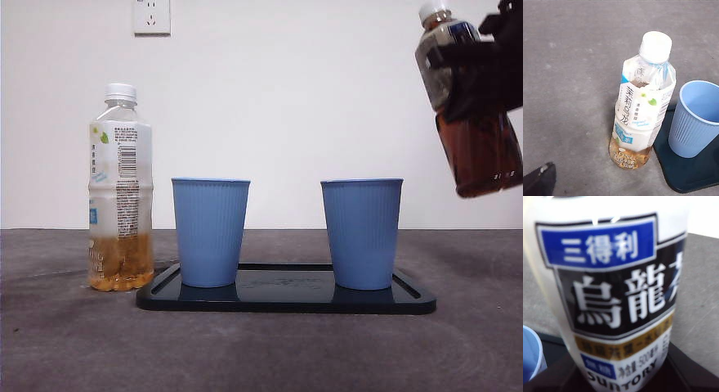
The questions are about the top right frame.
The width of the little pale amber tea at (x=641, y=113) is 59 mm.
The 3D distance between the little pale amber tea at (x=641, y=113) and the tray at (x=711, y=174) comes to 183 mm.
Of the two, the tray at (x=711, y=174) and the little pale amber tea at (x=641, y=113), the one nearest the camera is the little pale amber tea.
